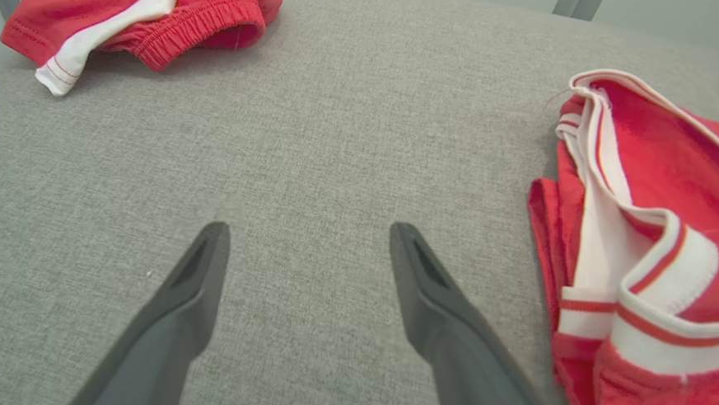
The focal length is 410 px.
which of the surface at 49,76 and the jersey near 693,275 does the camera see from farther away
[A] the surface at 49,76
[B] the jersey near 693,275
A
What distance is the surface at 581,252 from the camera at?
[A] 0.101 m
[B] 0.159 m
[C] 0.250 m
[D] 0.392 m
B
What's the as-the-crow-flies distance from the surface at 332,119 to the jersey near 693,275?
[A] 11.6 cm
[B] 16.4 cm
B
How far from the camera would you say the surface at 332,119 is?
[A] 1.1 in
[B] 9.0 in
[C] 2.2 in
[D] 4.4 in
B
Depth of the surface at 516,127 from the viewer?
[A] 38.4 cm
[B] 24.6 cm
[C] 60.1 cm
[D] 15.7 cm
B
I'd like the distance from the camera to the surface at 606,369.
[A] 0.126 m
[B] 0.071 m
A
